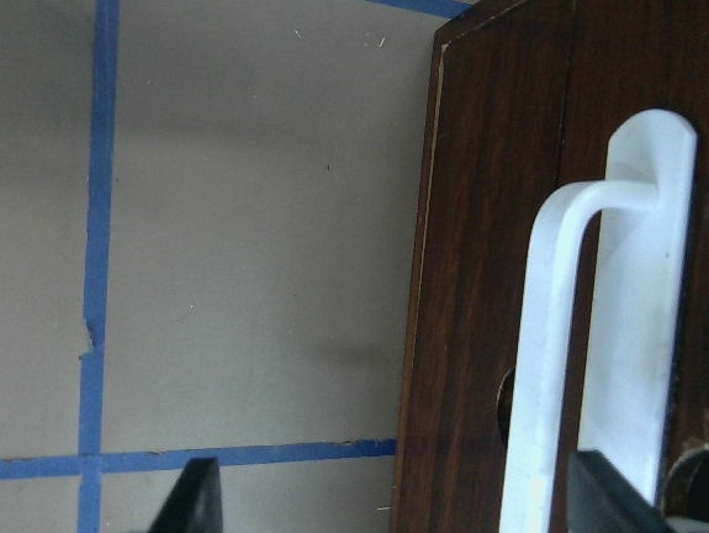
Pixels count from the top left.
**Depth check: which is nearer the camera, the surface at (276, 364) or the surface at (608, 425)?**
surface at (608, 425)

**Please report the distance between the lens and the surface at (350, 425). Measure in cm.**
31.9

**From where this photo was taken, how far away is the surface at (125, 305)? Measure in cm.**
27.4

